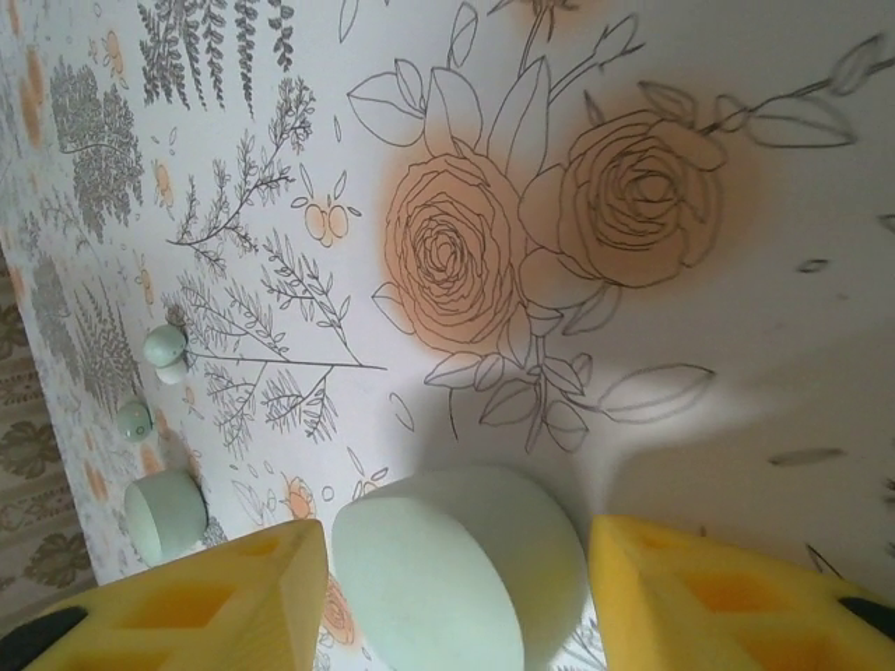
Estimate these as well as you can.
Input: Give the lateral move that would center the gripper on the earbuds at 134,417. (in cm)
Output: 17.3 centimetres left
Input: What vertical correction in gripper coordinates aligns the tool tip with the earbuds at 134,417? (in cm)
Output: 9.4 centimetres down
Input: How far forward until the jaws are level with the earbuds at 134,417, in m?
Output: approx. 0.181 metres
